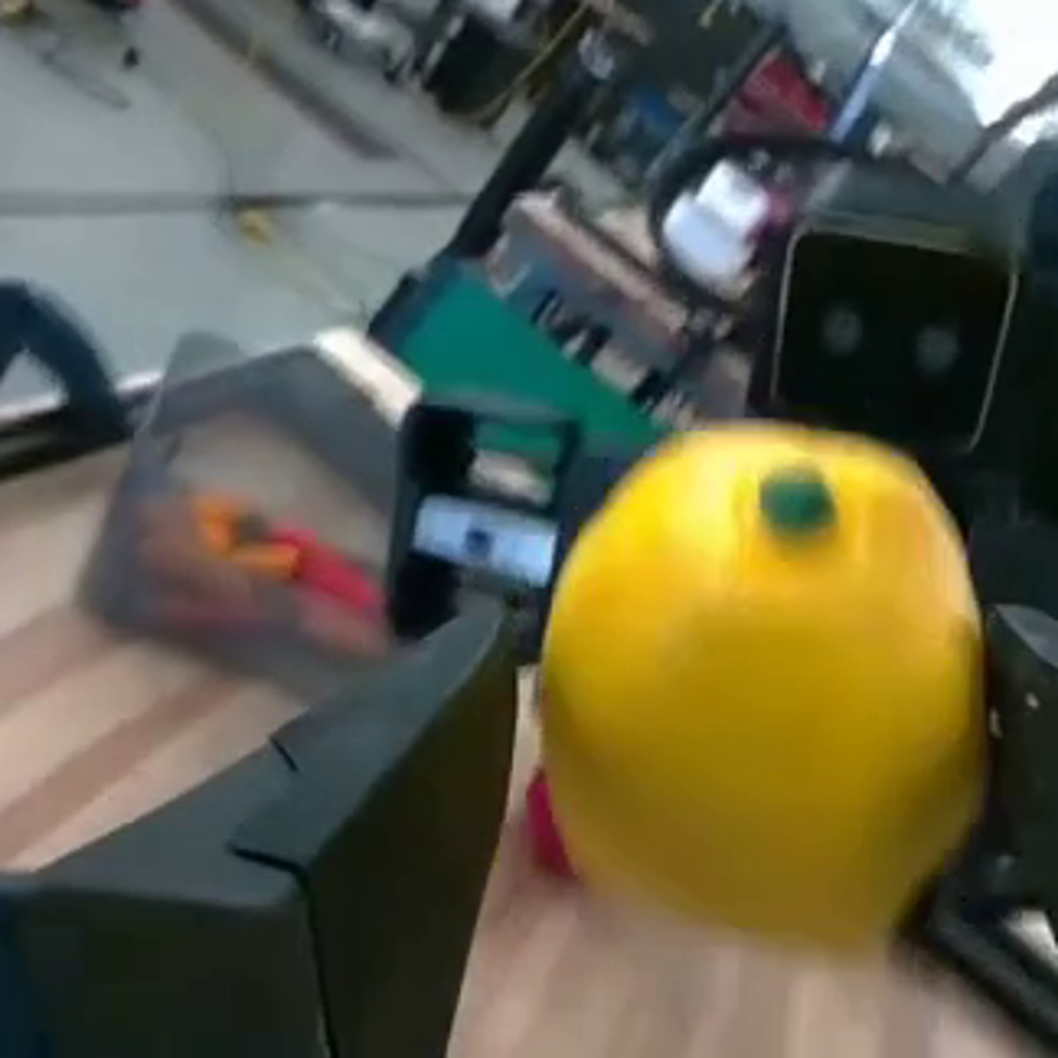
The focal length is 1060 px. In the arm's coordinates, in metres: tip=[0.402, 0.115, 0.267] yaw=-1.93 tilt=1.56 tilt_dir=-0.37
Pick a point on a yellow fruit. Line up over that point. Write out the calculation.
Yellow fruit: pixel (762, 661)
Spot straight below the gripper: (760, 663)
Gap right in the picture ≈ -0.006 m
Gap up in the picture ≈ -0.014 m
Picture right, in the arm's axes = (cos(yaw), sin(yaw)) = (cos(-1.93), sin(-1.93)) = (-0.352, -0.936)
Picture up, in the arm's axes = (-sin(yaw), cos(yaw)) = (0.936, -0.352)
Move = gap right × picture right + gap up × picture up = -0.006 × (-0.352, -0.936) + (-0.014) × (0.936, -0.352) = (-0.011, 0.011) m
Target = tip + move = (0.402, 0.115) + (-0.011, 0.011) = (0.391, 0.126) m
Length of the move = √((-0.011)² + 0.011²) = 0.016 m
Lined up to begin with (within 0.02 m)? 0.016 < 0.02, so yes
